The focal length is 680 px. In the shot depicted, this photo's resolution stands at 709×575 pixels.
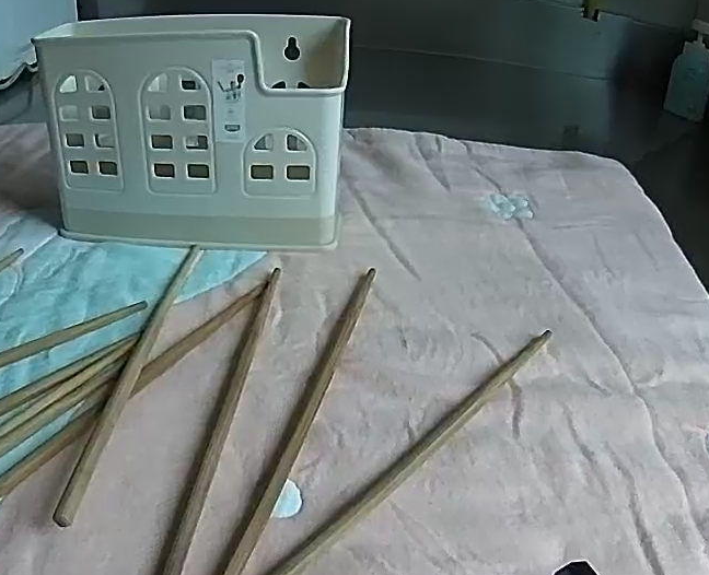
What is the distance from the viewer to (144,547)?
9.25 inches

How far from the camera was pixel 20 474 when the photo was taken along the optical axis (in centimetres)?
25.4

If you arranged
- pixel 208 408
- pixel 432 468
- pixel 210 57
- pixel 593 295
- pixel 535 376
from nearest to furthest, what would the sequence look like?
pixel 432 468
pixel 208 408
pixel 535 376
pixel 210 57
pixel 593 295

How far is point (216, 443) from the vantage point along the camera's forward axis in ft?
0.908

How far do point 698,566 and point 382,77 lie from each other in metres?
0.796

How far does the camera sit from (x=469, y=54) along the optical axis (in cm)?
111.3

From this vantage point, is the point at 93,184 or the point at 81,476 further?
the point at 93,184

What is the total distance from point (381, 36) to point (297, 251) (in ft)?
2.607

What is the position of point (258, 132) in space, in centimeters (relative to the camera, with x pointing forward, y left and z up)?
(39.6, 5.5, 9.4)

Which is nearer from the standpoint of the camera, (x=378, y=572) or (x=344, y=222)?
(x=378, y=572)

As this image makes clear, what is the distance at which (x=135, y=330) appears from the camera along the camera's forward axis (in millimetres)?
352

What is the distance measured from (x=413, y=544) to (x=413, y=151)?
1.397 feet

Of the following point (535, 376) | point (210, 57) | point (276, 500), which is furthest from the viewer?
point (210, 57)

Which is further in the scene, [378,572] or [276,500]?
[276,500]

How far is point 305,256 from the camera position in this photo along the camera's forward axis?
42.9 centimetres

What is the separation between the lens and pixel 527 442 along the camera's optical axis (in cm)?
30.0

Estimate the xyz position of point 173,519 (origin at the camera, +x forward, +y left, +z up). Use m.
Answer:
(0.248, 0.071, -0.091)

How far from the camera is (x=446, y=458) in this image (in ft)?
0.947

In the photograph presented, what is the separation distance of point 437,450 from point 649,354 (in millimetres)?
159

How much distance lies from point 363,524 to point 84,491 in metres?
0.111

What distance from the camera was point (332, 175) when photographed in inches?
16.44

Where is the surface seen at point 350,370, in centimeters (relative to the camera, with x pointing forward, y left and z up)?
(33.5, 0.2, -4.1)

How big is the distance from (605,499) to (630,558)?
32mm
